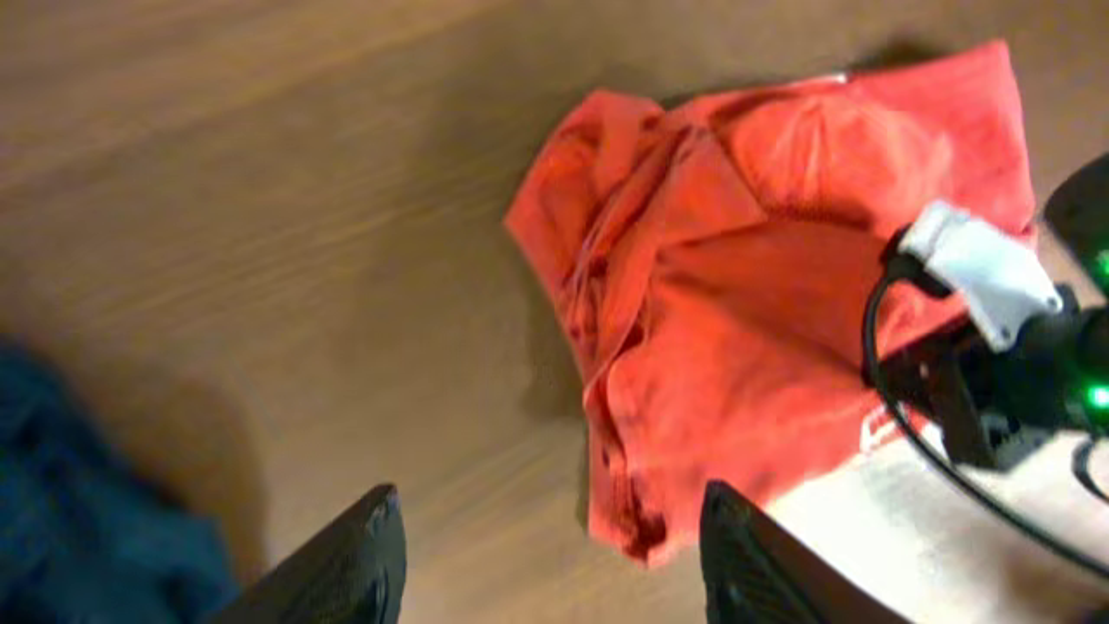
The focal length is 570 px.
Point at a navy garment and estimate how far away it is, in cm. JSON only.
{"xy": [113, 560], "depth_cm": 26.7}
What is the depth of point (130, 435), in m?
0.297
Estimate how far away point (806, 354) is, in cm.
34.6
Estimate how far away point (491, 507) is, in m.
0.339
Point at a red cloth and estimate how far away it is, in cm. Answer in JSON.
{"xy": [706, 215], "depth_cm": 33.6}
